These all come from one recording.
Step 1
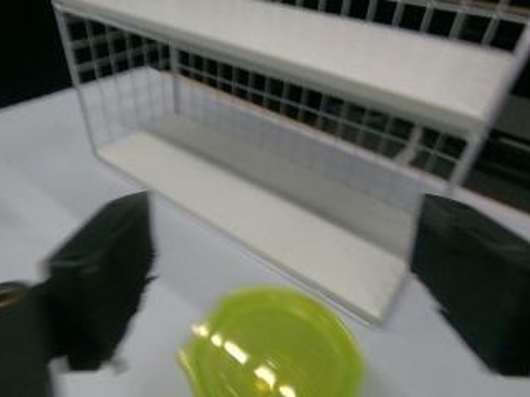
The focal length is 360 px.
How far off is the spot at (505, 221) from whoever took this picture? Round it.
roughly 44 centimetres
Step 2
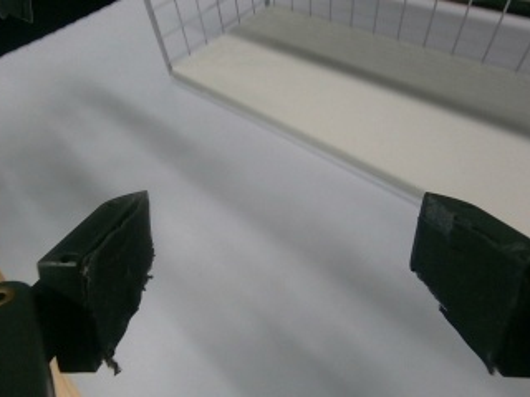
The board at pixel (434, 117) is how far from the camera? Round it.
roughly 28 centimetres
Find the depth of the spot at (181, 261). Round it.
roughly 23 centimetres
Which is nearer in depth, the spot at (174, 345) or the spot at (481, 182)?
the spot at (174, 345)
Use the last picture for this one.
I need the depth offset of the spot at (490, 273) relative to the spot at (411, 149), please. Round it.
roughly -19 centimetres
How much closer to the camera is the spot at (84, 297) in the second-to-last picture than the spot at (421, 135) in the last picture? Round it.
21 centimetres
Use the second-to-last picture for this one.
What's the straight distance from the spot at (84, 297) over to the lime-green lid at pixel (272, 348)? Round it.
roughly 20 centimetres
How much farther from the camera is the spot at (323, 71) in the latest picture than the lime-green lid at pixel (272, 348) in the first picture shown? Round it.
9 centimetres
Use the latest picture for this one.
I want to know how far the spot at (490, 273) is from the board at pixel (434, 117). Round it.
roughly 23 centimetres
